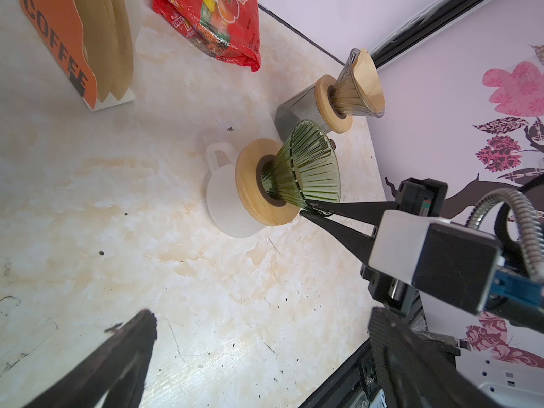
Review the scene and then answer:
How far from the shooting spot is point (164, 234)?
267 mm

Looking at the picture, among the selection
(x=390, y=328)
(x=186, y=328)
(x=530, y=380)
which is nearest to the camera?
(x=390, y=328)

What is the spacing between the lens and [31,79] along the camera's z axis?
207mm

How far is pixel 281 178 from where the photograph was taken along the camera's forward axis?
0.24 m

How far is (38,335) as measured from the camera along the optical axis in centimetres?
18.5

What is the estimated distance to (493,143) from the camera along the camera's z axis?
61.7 cm

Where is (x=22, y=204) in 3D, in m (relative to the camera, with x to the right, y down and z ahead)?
(-0.220, 0.000, 0.190)

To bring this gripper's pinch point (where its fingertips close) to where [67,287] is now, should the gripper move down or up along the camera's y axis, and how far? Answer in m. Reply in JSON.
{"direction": "down", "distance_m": 0.024}

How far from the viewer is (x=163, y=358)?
246mm

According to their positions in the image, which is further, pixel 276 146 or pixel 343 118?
pixel 343 118

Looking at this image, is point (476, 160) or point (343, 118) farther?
point (476, 160)

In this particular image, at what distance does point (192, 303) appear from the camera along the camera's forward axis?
276 mm

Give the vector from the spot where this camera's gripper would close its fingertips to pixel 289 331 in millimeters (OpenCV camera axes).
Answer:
(31, 141, 276)

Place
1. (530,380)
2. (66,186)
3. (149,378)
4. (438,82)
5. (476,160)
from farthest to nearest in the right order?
1. (438,82)
2. (476,160)
3. (530,380)
4. (149,378)
5. (66,186)

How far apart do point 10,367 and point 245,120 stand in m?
0.37

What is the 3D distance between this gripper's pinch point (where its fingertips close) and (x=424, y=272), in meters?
0.08

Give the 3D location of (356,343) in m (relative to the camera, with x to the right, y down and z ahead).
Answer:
(0.170, 0.265, 0.487)

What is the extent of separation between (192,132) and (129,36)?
12.1 cm

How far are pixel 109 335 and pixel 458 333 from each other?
87.2cm

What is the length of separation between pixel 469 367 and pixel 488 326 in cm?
35.8

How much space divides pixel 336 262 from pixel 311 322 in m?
0.13

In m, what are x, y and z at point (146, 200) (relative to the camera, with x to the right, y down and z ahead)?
(-0.148, -0.005, 0.260)

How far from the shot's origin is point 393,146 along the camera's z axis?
786 millimetres

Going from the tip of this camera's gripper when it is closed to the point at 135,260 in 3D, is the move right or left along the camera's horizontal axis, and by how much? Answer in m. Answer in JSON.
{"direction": "left", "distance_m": 0.143}

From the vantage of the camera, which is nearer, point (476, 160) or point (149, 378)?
point (149, 378)

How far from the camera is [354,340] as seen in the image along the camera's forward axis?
1.590 ft

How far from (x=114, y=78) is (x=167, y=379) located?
0.30 meters
